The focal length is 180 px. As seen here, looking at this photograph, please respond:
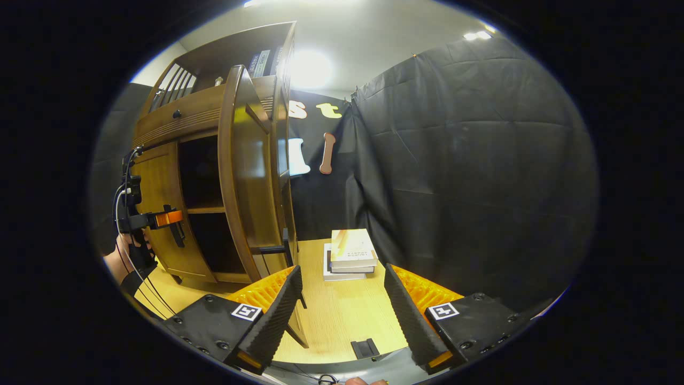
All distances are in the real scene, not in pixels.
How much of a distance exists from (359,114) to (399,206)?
0.900 meters

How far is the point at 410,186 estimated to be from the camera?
2.687ft

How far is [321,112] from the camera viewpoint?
3.934ft

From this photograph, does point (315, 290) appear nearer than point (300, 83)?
Yes

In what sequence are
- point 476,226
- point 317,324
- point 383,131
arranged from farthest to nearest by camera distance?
point 383,131
point 476,226
point 317,324

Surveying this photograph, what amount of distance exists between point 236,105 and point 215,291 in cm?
67.1

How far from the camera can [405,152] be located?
824mm

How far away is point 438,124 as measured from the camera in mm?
592

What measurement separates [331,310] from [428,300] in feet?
1.578

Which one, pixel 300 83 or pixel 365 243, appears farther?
pixel 300 83

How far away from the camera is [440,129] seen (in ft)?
1.925

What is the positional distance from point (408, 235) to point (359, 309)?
562 millimetres

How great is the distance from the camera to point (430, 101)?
1.938 feet

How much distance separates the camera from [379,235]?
44.22 inches

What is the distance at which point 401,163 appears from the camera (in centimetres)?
86.8

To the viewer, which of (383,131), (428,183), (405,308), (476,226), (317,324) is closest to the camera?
(405,308)

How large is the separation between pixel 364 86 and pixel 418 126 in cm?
79.1

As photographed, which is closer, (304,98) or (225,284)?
(225,284)

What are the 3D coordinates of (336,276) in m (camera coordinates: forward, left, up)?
(0.560, 0.023, -0.330)

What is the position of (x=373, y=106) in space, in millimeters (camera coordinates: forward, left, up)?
(1041, -212, 723)

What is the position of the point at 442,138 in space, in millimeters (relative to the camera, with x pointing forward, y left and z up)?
(592, -415, 276)

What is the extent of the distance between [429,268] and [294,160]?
3.169 ft

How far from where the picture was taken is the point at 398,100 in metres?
0.790
